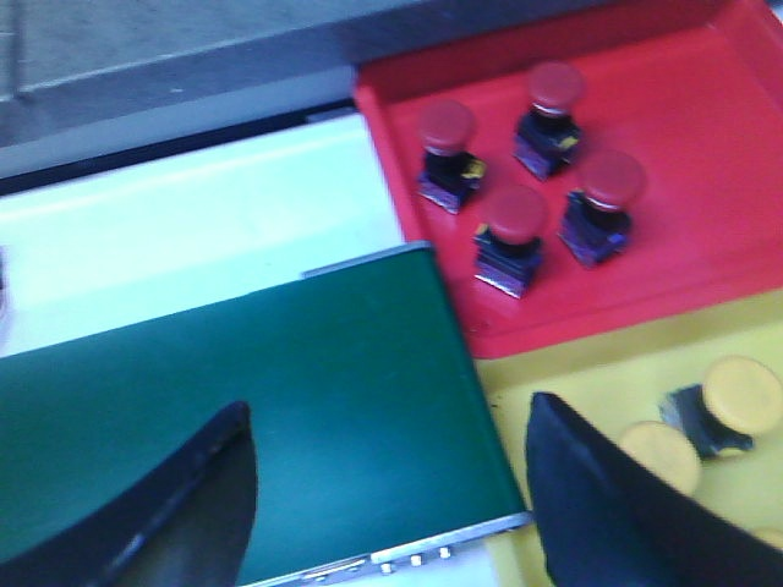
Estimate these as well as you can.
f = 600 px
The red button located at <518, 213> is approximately 3 centimeters in width.
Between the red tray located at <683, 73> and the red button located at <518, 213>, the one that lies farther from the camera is the red tray.
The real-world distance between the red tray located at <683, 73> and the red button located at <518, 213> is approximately 24 centimeters.
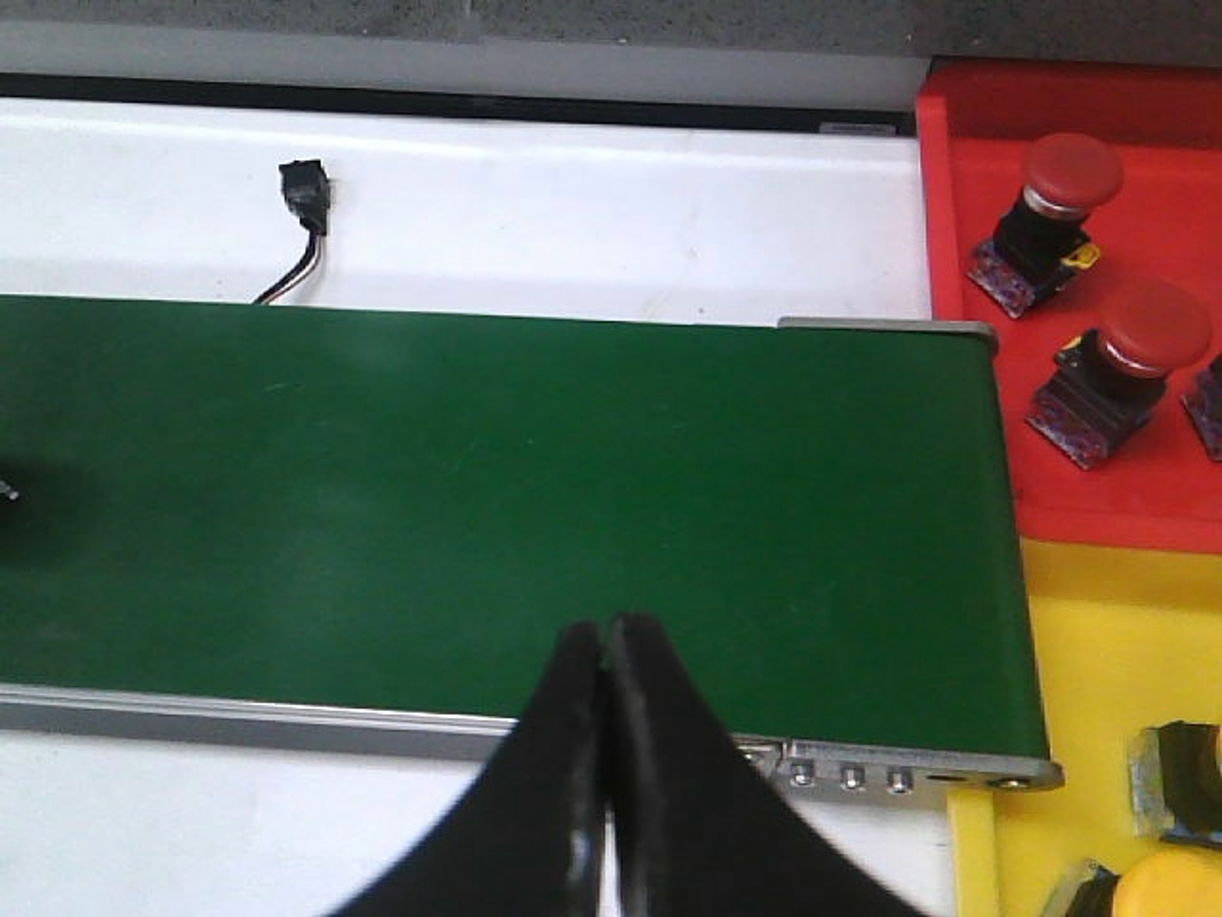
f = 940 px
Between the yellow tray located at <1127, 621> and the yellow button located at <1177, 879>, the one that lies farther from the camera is the yellow tray.
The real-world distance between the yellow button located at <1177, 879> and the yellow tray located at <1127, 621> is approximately 12 centimeters.
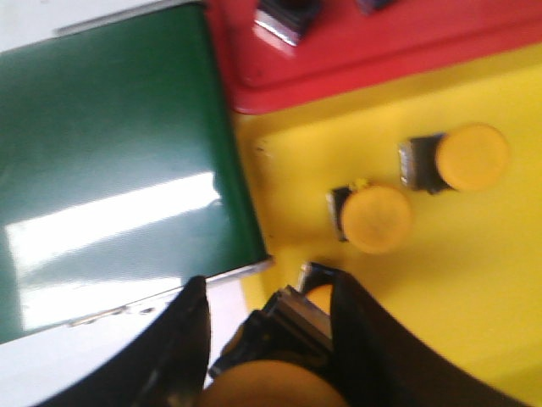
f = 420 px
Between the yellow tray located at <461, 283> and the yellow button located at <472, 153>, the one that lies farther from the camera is the yellow tray.
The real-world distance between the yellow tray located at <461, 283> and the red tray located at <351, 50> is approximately 18 centimeters.
